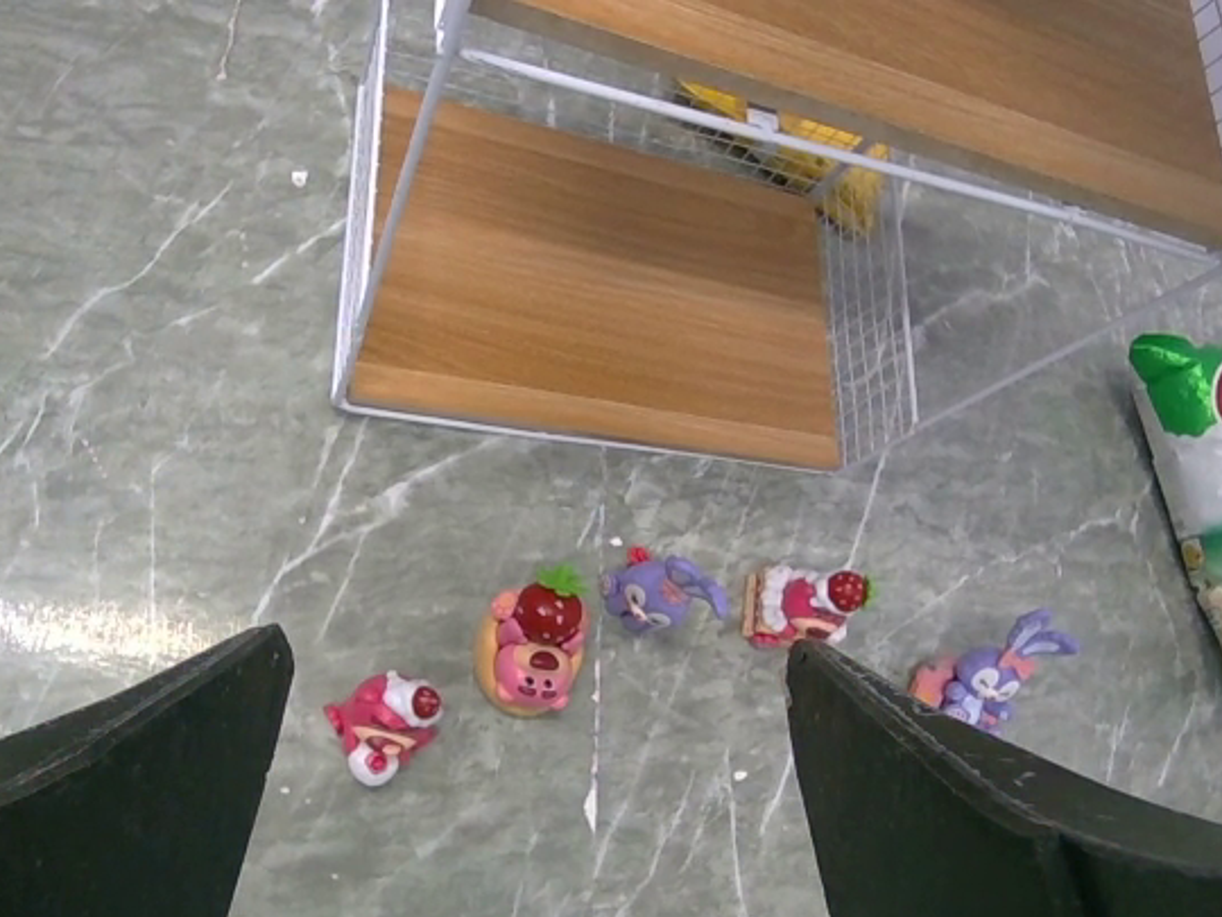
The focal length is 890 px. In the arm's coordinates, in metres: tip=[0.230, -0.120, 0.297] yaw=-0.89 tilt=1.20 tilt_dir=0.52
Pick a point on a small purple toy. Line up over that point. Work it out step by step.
Small purple toy: at (650, 594)
Going straight down, the gripper lands at: (315, 751)
Error right in the image ≈ 0.144 m
Error up in the image ≈ 0.078 m
Image right, in the arm's axes = (cos(yaw), sin(yaw)) = (cos(-0.89), sin(-0.89)) = (0.629, -0.777)
Image up, in the arm's axes = (-sin(yaw), cos(yaw)) = (0.777, 0.629)
Move = error right × image right + error up × image up = 0.144 × (0.629, -0.777) + 0.078 × (0.777, 0.629) = (0.151, -0.063) m
Goal = tip + move = (0.230, -0.120) + (0.151, -0.063) = (0.381, -0.183) m
Distance to move = √(0.151² + (-0.063)²) = 0.164 m
Already lined up (within 0.02 m)? 0.164 ≥ 0.02, so no
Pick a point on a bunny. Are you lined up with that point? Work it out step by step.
Bunny: at (983, 689)
Going straight down, the gripper lands at: (315, 751)
Error right in the image ≈ 0.356 m
Error up in the image ≈ 0.046 m
Image right, in the arm's axes = (cos(yaw), sin(yaw)) = (cos(-0.89), sin(-0.89)) = (0.629, -0.777)
Image up, in the arm's axes = (-sin(yaw), cos(yaw)) = (0.777, 0.629)
Move = error right × image right + error up × image up = 0.356 × (0.629, -0.777) + 0.046 × (0.777, 0.629) = (0.260, -0.248) m
Goal = tip + move = (0.230, -0.120) + (0.260, -0.248) = (0.490, -0.368) m
Distance to move = √(0.260² + (-0.248)²) = 0.359 m
Lined up (within 0.02 m)? 0.359 ≥ 0.02, so no
